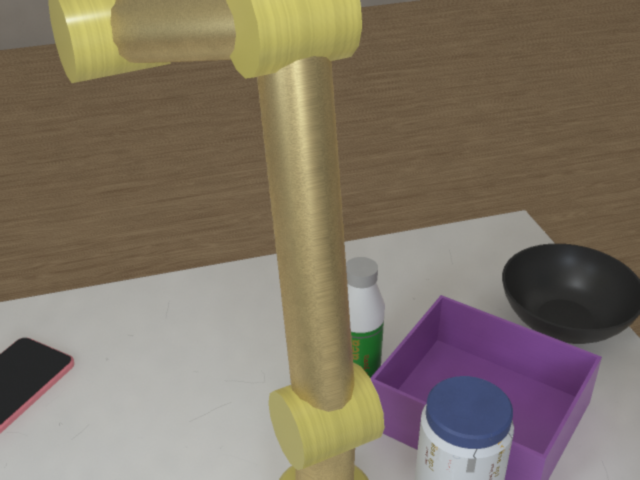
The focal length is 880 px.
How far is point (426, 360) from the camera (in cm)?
90.2
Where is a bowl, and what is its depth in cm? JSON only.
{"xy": [571, 292], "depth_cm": 98.8}
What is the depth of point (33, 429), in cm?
82.6
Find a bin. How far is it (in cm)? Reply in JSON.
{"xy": [497, 359], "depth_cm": 89.4}
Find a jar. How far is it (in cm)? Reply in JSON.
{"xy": [465, 431], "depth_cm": 66.0}
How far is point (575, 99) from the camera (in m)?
3.302
